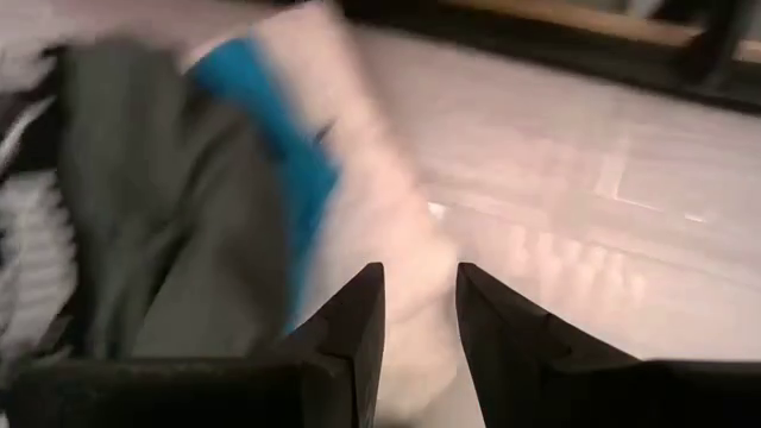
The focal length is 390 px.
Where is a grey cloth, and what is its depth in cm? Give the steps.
Position in the image: (170, 186)
Endpoints: (71, 211), (277, 183)
Span in pixels = √((277 - 71)² + (211 - 183)²) = 208 px
Physical span ≈ 12.5 cm
Depth = focal length · physical span / span in pixels = 390 · 12.5 / 208 = 23.4 cm
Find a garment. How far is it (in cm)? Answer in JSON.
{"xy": [231, 71], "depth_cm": 22.6}
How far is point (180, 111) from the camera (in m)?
0.23
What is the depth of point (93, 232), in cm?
22.3
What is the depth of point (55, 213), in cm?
22.6
